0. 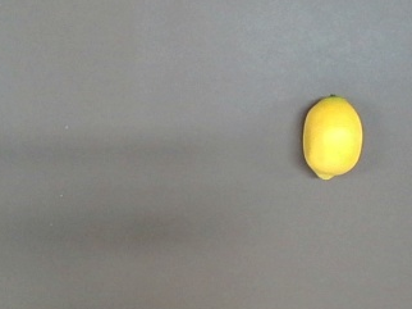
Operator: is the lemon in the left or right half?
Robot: right
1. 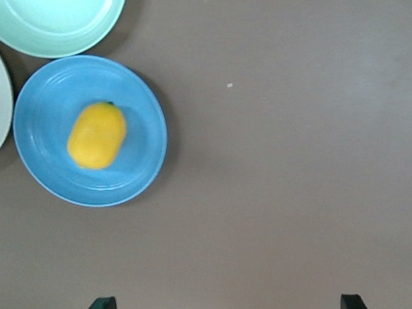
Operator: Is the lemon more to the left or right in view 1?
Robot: left
